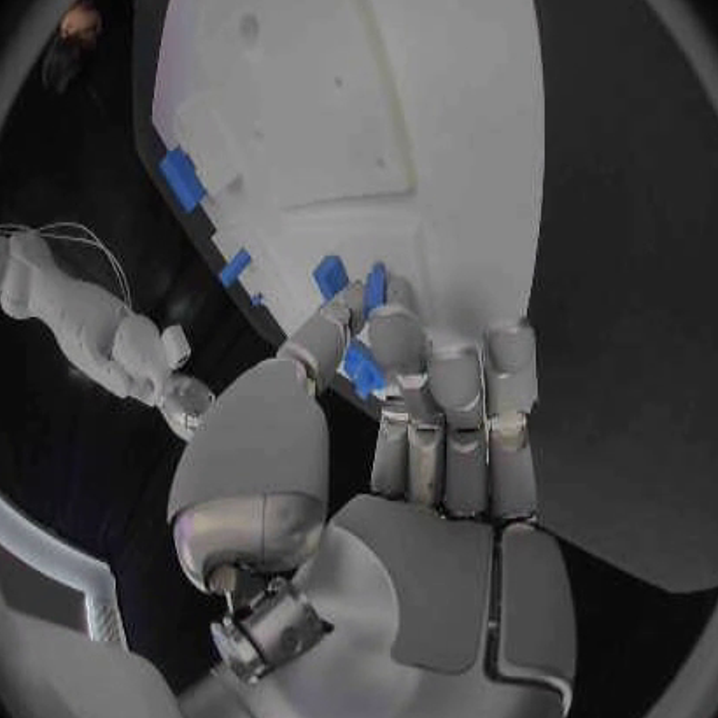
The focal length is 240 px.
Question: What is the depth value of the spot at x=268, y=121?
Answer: From where the picture was taken, the spot at x=268, y=121 is about 3.9 inches away.

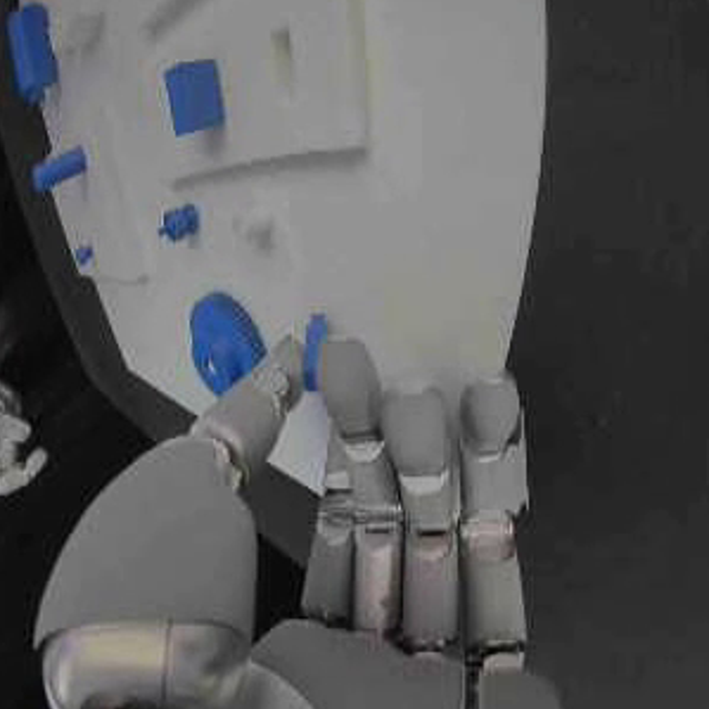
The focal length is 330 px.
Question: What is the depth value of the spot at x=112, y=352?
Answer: From where the picture was taken, the spot at x=112, y=352 is about 14.2 inches away.

